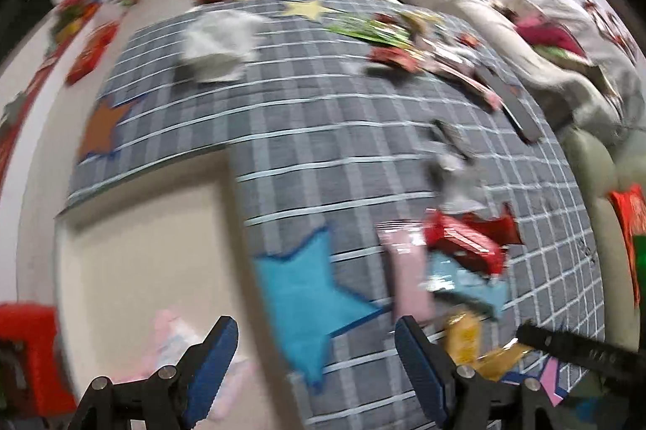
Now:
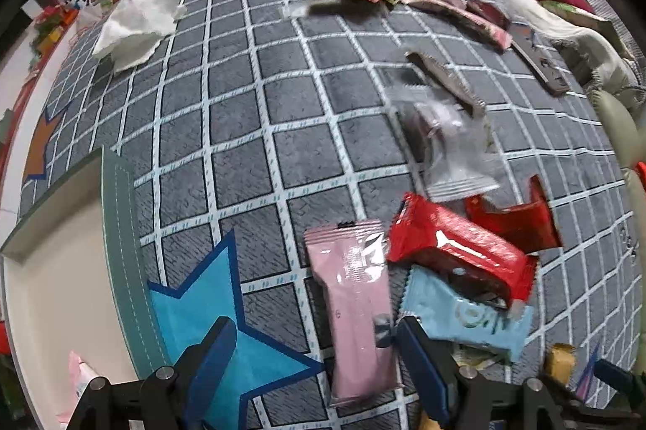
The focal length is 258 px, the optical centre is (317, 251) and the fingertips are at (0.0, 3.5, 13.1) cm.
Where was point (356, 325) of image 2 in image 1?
[407, 282]
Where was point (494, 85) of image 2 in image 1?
[484, 140]
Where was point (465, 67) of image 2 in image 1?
[466, 126]
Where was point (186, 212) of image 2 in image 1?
[288, 205]
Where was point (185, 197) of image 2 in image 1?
[286, 195]
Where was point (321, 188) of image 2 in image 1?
[383, 201]
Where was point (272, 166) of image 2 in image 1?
[351, 184]
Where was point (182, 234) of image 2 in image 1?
[285, 220]
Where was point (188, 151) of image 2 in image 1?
[287, 163]
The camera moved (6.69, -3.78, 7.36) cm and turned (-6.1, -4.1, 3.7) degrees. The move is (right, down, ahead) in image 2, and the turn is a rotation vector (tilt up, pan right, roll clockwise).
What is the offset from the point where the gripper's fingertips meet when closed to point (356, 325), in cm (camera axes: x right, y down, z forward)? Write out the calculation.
In image 1: (407, 282)
Lens distortion: small
With the camera's turn undone = (407, 282) rotated by (6.1, 4.1, -3.7) degrees = (429, 248)
Disparity in y = 248 − 325 = -77 px
Pixels from centre = 248 − 251 = -3 px
Depth = (focal length × move down − pixels from centre × move ahead) / disparity = (258 × (-3.78) − (-3) × 7.36) / (-77) = (-975.24 − (-22.08)) / (-77) = -953.16 / (-77) = 12.4 cm
Right of the camera ≈ 2.0 cm
Down from the camera ≈ 3.7 cm
From the fingertips = (right, down, depth) − fingertips = (2.0, 3.7, 12.4) − (0.0, 3.5, 13.1) = (2.0, 0.2, -0.7) cm
Between the fingers? yes
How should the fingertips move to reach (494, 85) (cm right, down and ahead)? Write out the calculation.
In image 1: (484, 140)
Lens distortion: large, but it has little effect on this depth
With the camera's turn undone = (484, 140) rotated by (6.1, 4.1, -3.7) degrees = (513, 86)
Disparity in x = 513 − 494 = 19 px
Pixels from centre = 513 − 317 = 196 px
Depth = (focal length × move right − pixels from centre × move ahead) / disparity = (258 × 6.69 − 196 × 7.36) / 19 = (1726.02 − 1442.56) / 19 = 283.46 / 19 = 14.9 cm
Right of the camera ≈ 15.6 cm
Down from the camera ≈ -14.6 cm
From the fingertips = (right, down, depth) − fingertips = (15.6, -14.6, 14.9) − (0.0, 3.5, 13.1) = (15.6, -18.1, 1.8) cm
Between the fingers? no
